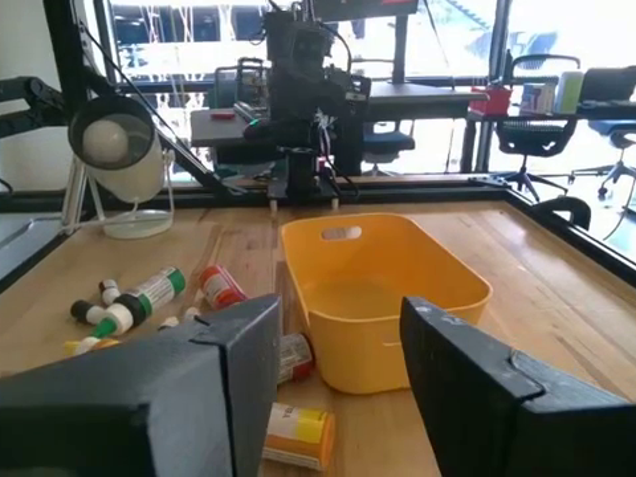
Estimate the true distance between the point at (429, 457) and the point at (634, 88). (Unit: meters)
They're about 2.862 meters apart.
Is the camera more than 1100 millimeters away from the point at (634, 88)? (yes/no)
Yes
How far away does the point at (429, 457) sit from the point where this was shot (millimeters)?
Somewhere near 290 millimeters.
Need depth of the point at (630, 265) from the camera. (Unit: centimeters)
The point at (630, 265) sits about 51.6 centimeters away.
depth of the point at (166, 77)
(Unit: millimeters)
About 3320 millimeters from the camera.
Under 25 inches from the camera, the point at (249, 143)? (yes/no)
No
